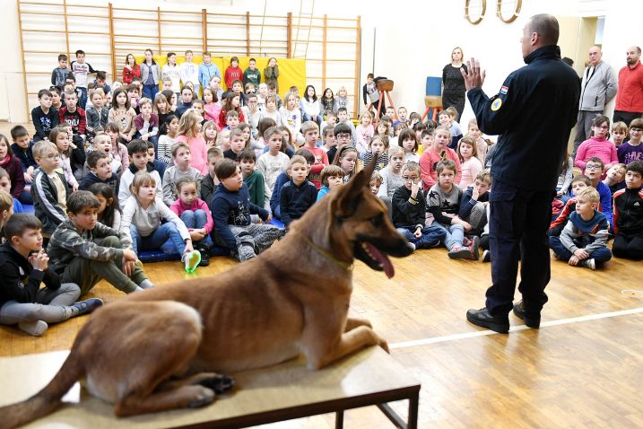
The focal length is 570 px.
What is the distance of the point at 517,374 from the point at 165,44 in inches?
617

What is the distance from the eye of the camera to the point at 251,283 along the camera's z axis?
205 centimetres

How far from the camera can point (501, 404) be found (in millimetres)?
3291

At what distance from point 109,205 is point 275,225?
78.8 inches

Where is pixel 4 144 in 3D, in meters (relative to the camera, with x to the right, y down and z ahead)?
(-3.63, -0.81, 6.51)

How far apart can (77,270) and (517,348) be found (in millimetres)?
3392

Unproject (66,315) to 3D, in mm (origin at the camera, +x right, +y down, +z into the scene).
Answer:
(-1911, 757, 4262)

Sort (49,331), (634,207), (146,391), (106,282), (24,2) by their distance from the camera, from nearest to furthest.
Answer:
(146,391), (49,331), (106,282), (634,207), (24,2)

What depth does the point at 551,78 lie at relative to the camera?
3736 mm

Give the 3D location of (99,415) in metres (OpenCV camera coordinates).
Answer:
(-0.71, 0.64, 1.81)

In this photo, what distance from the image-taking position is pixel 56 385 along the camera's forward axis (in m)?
1.85

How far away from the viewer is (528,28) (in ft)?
12.8

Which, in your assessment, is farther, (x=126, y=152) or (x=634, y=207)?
(x=126, y=152)

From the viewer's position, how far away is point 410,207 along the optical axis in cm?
651

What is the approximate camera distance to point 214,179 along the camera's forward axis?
275 inches

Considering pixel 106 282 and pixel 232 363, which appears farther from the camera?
pixel 106 282

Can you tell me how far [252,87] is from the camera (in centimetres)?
1296

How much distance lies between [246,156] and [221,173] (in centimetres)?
80

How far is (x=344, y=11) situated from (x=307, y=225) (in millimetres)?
17339

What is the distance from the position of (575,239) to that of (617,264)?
506mm

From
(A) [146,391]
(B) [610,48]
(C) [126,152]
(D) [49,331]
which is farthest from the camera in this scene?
(B) [610,48]

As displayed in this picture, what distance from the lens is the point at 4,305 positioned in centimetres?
407

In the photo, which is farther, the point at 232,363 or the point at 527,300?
the point at 527,300
